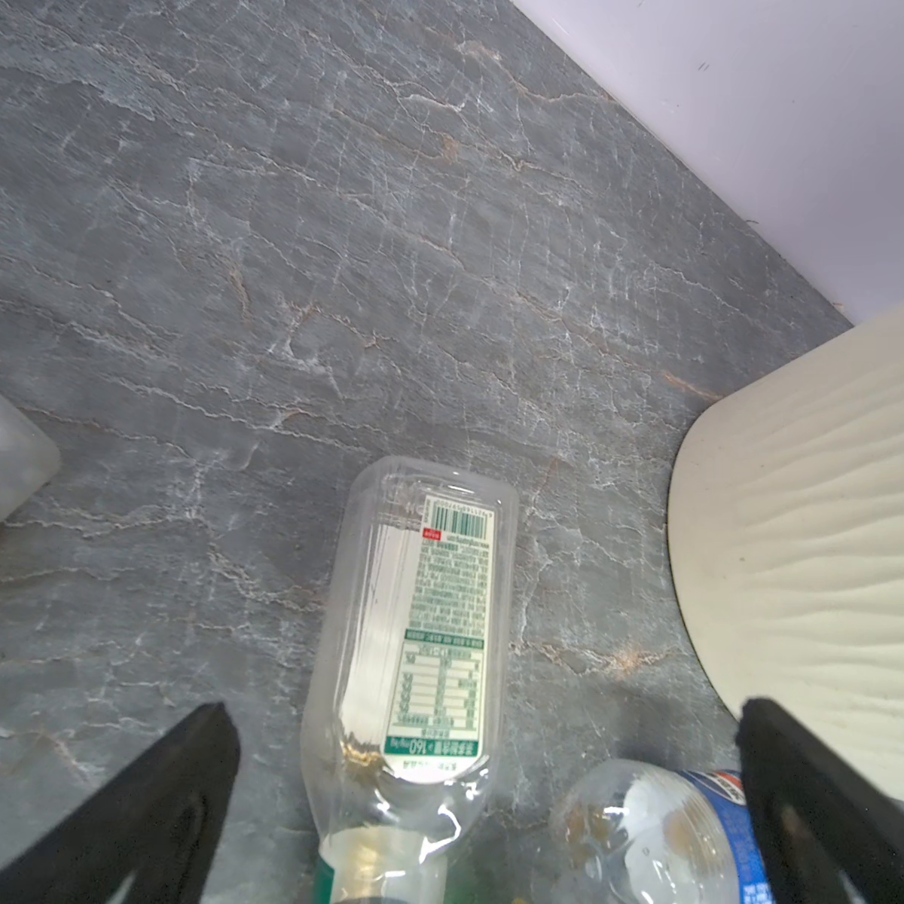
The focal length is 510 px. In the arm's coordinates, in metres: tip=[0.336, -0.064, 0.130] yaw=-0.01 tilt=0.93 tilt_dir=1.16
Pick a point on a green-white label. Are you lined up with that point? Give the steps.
Green-white label: at (433, 729)
Where the gripper would land if it went straight down: (369, 710)
Error right in the picture ≈ 0.019 m
Error up in the picture ≈ -0.006 m
Picture right, in the arm's axes = (cos(yaw), sin(yaw)) = (cos(-0.01), sin(-0.01)) = (1.000, -0.010)
Picture up, in the arm's axes = (-sin(yaw), cos(yaw)) = (0.010, 1.000)
Move = error right × picture right + error up × picture up = 0.019 × (1.000, -0.010) + (-0.006) × (0.010, 1.000) = (0.019, -0.006) m
Goal = tip + move = (0.336, -0.064) + (0.019, -0.006) = (0.355, -0.070) m
Length of the move = √(0.019² + (-0.006)²) = 0.01992 m
Lined up (within 0.02 m)? 0.01992 < 0.02, so yes
